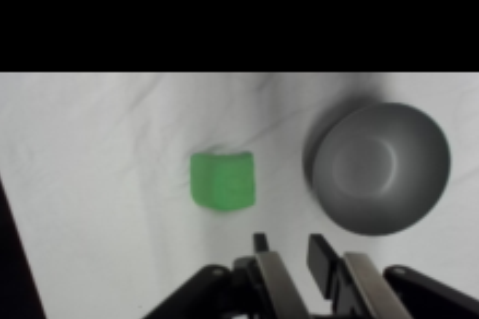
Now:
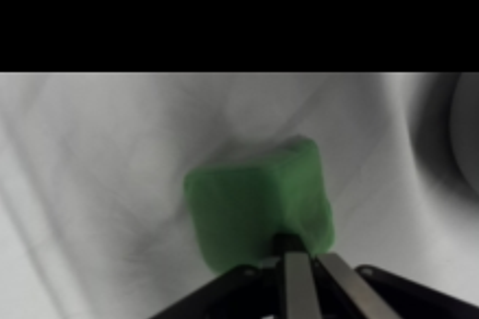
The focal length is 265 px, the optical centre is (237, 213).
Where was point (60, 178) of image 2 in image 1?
[139, 143]
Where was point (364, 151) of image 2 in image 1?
[278, 164]
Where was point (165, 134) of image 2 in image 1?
[187, 135]
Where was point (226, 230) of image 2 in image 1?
[201, 183]
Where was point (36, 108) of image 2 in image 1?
[136, 111]
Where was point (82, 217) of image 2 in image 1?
[144, 162]
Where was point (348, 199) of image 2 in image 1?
[266, 185]
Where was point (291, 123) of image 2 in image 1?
[246, 143]
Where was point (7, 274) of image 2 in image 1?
[108, 179]
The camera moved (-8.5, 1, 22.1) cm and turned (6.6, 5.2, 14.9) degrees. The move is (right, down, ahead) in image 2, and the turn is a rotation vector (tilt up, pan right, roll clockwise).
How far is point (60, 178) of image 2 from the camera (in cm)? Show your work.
In image 1: (139, 143)
Lens distortion: small
Without the rotation = (139, 143) rotated by (-6.6, -5.2, -14.9) degrees = (102, 203)
Disparity in x = 102 - 60 = 42 px
Pixels from centre = 102 - 237 = -135 px
Depth = (focal length * move right - pixels from centre * move ahead) / disparity = (265 * (-8.5) - (-135) * 22.1) / 42 = (-2252.5 - (-2983.5)) / 42 = 731 / 42 = 17.4 cm
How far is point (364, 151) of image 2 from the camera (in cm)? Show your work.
In image 1: (278, 164)
Lens distortion: small
Without the rotation = (278, 164) rotated by (-6.6, -5.2, -14.9) degrees = (244, 189)
Disparity in x = 244 - 364 = -120 px
Pixels from centre = 244 - 237 = 7 px
Depth = (focal length * move right - pixels from centre * move ahead) / disparity = (265 * (-8.5) - 7 * 22.1) / (-120) = (-2252.5 - 154.7) / (-120) = -2407.2 / (-120) = 20.1 cm
